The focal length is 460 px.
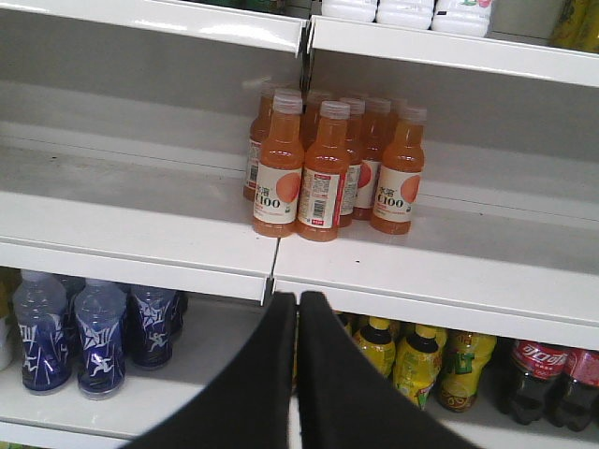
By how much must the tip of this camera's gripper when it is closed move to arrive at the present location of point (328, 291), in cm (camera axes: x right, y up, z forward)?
(3.7, -6.9, 44.8)

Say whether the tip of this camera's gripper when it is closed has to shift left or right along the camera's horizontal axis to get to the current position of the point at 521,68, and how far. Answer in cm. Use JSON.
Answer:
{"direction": "right", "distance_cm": 21.6}

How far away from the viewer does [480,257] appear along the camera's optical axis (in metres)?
0.70

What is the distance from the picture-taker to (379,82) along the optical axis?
0.81 metres

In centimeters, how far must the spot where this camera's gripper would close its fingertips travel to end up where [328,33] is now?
39.0

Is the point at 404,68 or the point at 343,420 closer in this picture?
the point at 343,420

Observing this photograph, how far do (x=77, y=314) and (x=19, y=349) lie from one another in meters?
0.20

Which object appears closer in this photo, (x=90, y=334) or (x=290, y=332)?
(x=290, y=332)

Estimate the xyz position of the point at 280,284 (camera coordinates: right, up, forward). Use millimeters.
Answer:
(-21, -91, 570)

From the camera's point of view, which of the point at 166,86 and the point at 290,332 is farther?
the point at 166,86

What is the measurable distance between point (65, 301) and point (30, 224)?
0.15 m

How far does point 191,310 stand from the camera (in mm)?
960

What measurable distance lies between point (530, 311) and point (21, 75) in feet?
2.94

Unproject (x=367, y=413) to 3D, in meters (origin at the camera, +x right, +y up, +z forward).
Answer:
(0.010, -0.029, 0.067)

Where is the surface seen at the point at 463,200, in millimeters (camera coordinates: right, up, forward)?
(312, 20, 873)

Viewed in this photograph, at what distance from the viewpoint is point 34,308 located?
2.200 feet

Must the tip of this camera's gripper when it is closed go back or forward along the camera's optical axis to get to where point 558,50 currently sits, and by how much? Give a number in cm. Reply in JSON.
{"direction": "forward", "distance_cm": 32.8}

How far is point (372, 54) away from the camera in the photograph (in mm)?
454

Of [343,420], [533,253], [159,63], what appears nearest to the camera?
[343,420]

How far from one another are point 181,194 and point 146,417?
13.78 inches

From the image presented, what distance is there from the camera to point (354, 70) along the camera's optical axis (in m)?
0.81

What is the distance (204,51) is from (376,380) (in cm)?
80.4

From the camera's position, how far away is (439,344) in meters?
0.69

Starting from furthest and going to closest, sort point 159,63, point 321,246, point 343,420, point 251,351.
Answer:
point 159,63 → point 321,246 → point 251,351 → point 343,420

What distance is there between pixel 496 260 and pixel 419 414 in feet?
2.25

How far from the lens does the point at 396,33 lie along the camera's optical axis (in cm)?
44.7

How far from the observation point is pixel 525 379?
0.76 metres
